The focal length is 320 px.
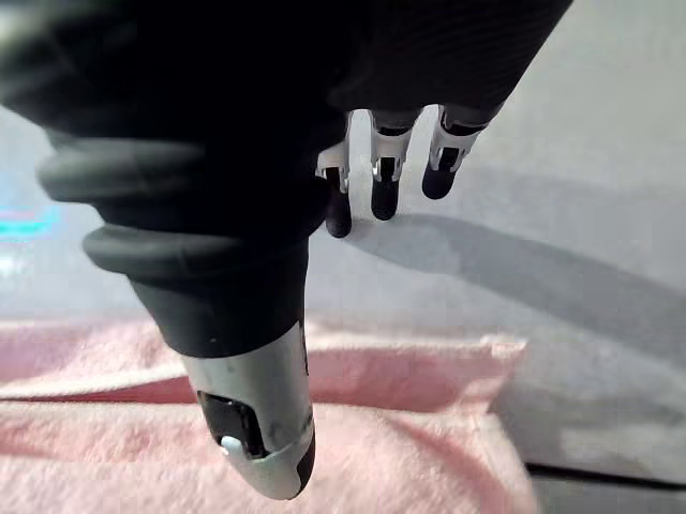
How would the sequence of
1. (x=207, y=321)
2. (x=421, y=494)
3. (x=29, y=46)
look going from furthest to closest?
(x=421, y=494), (x=207, y=321), (x=29, y=46)

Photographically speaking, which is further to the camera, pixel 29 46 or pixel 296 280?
pixel 296 280

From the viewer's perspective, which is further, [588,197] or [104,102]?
[588,197]

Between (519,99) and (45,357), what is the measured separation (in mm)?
261

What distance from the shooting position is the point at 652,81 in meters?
0.149

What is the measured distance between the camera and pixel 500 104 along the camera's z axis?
0.089 m

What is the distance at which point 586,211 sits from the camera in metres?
0.153

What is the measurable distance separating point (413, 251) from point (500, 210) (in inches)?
1.76

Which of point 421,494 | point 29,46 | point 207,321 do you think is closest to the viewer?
point 29,46

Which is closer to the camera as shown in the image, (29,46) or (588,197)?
(29,46)

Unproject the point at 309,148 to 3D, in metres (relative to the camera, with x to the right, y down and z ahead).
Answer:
(-0.004, -0.019, 0.051)

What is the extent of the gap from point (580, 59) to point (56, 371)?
0.970 feet

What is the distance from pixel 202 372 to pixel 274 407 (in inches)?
0.66

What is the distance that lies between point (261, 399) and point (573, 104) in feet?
0.598

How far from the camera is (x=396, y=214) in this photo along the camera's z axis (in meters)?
0.154

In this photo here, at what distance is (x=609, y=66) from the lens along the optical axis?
14.9 centimetres

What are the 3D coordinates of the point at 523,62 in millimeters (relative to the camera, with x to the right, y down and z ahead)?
(38, -42, 66)

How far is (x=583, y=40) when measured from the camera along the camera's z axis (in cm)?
14.9

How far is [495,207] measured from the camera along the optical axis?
153 mm

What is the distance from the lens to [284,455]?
0.245ft

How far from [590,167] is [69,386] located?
274 mm

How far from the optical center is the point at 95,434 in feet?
0.498

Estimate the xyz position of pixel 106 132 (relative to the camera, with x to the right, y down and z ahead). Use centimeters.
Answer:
(-2.9, -1.7, 4.0)
